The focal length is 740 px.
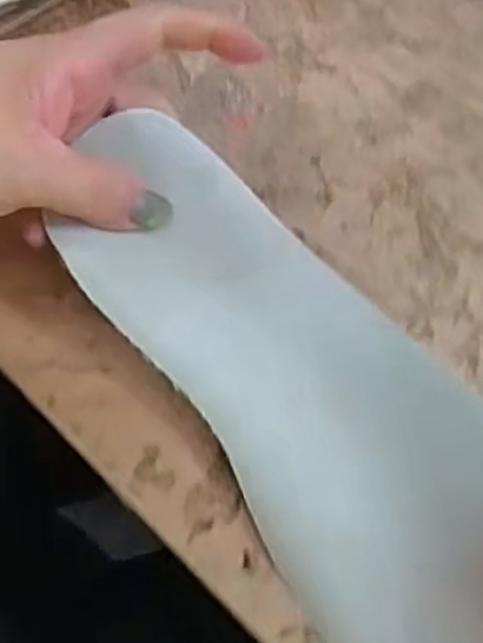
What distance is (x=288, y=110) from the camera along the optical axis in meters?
0.330

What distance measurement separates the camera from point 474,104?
1.111ft

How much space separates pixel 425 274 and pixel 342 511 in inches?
3.91

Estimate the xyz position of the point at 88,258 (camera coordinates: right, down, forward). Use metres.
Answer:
(-0.055, -0.023, 0.262)

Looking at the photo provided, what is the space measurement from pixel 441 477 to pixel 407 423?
1.9 centimetres

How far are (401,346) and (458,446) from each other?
0.036 meters

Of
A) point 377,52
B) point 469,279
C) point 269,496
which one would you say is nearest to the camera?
point 269,496

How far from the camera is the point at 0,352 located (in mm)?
279

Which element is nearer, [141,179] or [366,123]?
[141,179]

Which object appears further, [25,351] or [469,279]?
[469,279]

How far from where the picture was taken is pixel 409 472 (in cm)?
26.5

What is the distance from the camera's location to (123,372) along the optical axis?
0.278 meters

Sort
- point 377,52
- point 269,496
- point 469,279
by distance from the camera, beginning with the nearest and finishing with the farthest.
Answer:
point 269,496
point 469,279
point 377,52

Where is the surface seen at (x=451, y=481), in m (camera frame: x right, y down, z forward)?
(0.067, 0.049, 0.265)

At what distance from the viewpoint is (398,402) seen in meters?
0.268

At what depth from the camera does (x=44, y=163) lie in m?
0.232

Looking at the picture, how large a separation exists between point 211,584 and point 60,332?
0.326 feet

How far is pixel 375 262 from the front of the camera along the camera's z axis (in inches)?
12.06

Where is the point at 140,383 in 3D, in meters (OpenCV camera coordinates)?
(-0.037, 0.021, 0.276)

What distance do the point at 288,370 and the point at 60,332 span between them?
8.6 centimetres

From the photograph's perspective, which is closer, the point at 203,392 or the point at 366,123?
the point at 203,392

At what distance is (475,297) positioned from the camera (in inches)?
11.94

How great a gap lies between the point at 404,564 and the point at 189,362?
0.091 metres
